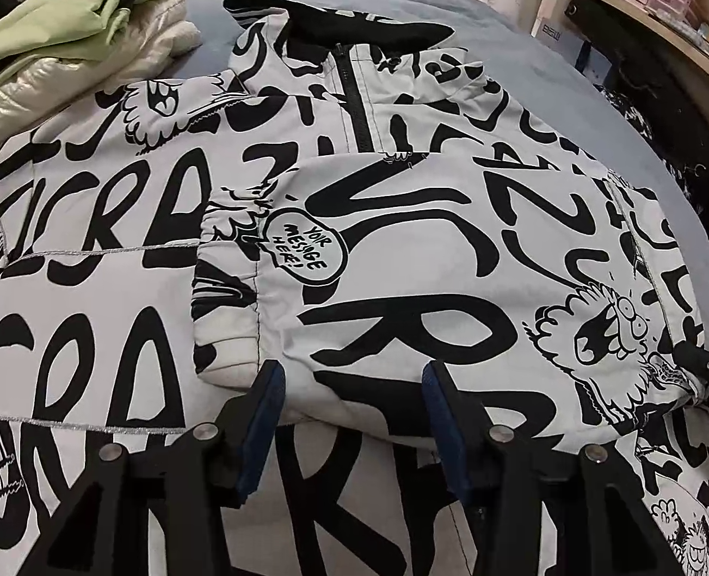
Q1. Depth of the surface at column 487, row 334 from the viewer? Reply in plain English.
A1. The camera sees the surface at column 487, row 334 at a depth of 0.16 m.

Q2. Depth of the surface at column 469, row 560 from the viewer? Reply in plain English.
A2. The camera sees the surface at column 469, row 560 at a depth of 0.10 m.

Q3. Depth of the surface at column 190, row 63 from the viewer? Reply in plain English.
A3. The camera sees the surface at column 190, row 63 at a depth of 0.29 m.

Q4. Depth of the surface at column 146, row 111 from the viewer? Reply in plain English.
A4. The camera sees the surface at column 146, row 111 at a depth of 0.20 m.

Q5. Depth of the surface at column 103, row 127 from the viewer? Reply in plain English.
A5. The camera sees the surface at column 103, row 127 at a depth of 0.18 m.

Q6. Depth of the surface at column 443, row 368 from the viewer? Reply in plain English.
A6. The camera sees the surface at column 443, row 368 at a depth of 0.11 m.

